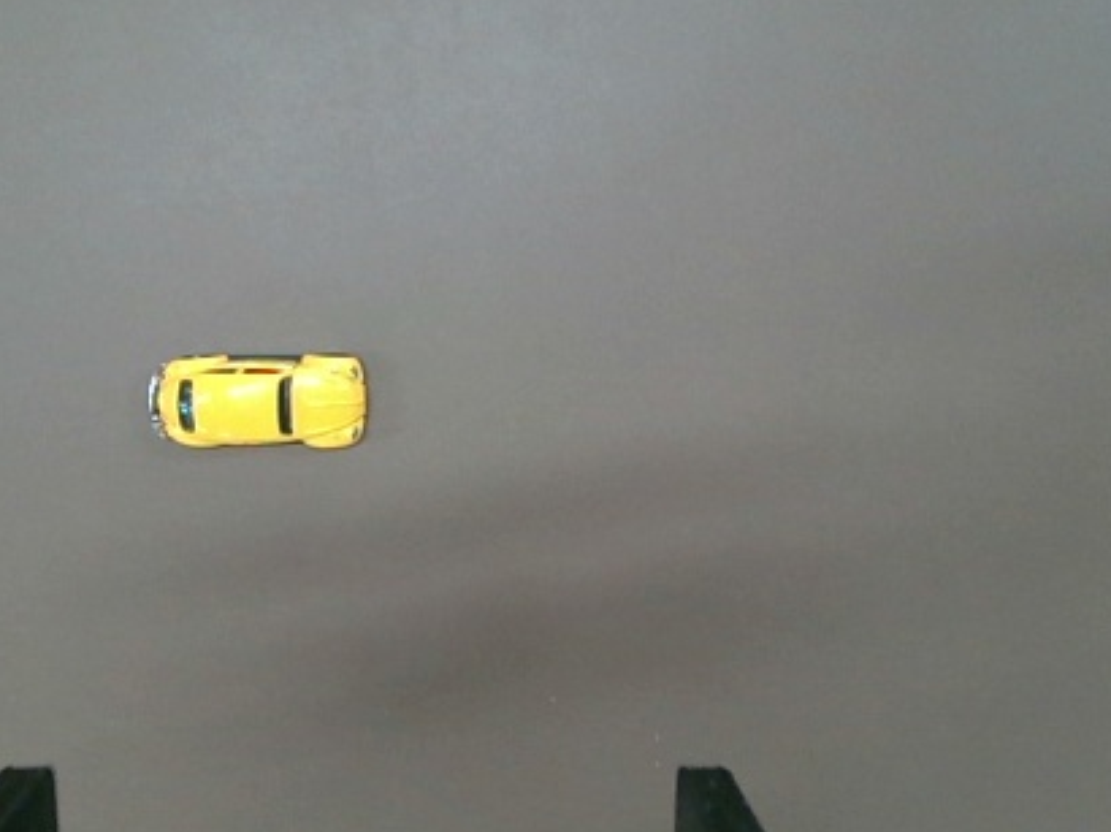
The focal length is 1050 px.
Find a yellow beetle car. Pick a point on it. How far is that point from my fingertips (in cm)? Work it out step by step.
Where the fingertips would meet: at (370, 788), depth ≈ 16.4 cm
Yellow beetle car: at (220, 399), depth ≈ 51.8 cm
Ahead = object depth - fingertip depth = 51.8 - 16.4 = 35.4 cm
Right of the fingertips ≈ -9.6 cm
Down from the fingertips ≈ -5.8 cm
Total distance = √(ahead² + right² + down²) = √(35.4² + (-9.6)² + (-5.8)²) = 37.1 cm
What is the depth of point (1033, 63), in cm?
52.8
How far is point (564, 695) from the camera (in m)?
0.573
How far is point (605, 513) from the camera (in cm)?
55.9
